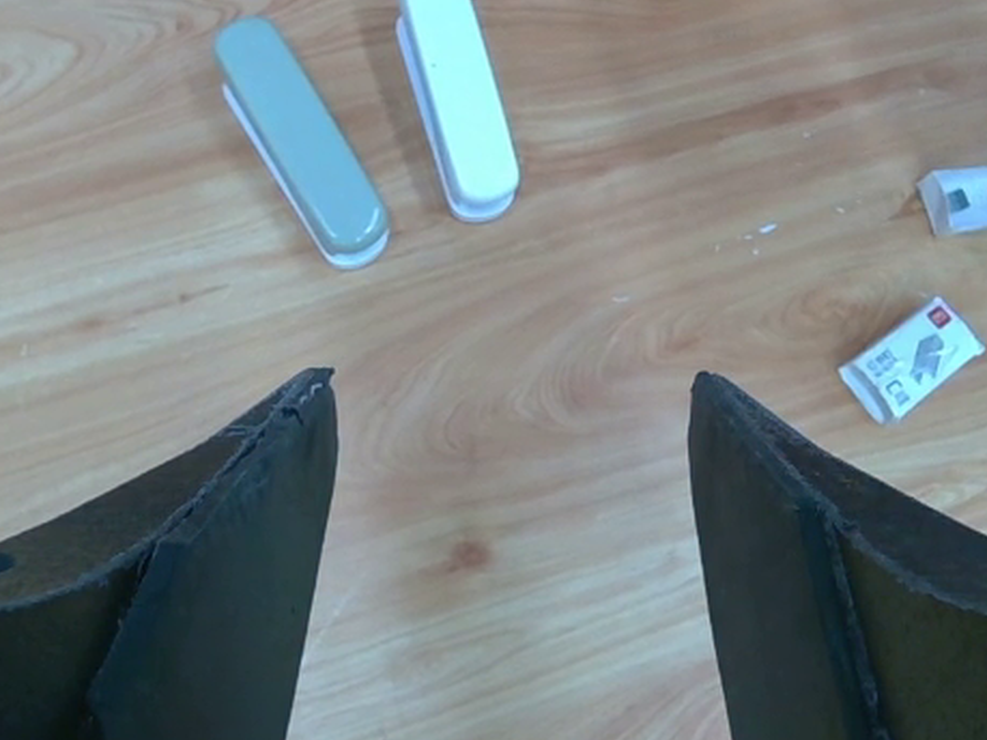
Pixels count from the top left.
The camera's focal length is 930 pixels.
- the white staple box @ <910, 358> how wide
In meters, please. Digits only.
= 0.031
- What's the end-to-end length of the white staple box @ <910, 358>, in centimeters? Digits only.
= 5.8
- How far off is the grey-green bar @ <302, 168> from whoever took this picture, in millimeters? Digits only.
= 365
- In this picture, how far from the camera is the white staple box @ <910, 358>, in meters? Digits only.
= 0.399
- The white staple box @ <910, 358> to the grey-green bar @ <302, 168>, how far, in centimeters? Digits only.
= 26.8
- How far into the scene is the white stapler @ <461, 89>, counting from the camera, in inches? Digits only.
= 15.0
